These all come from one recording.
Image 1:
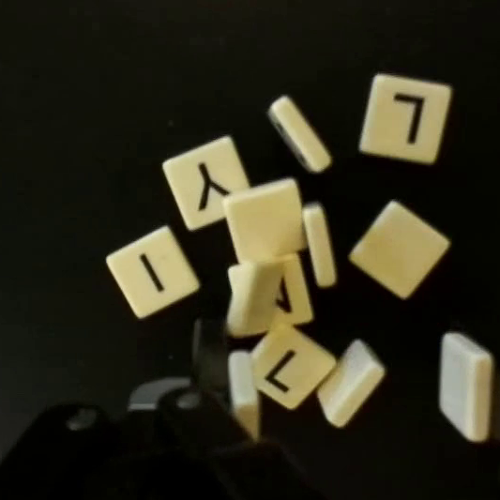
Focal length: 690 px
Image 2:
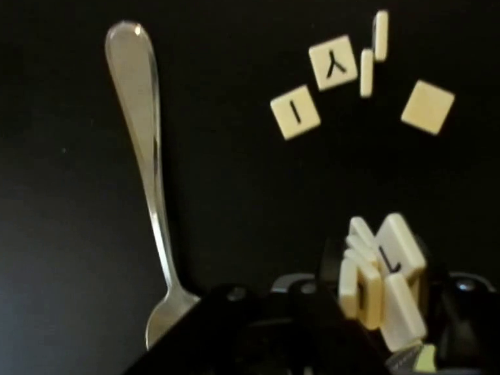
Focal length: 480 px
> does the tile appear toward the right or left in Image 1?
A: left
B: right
A: left
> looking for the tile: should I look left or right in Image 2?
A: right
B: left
A: right
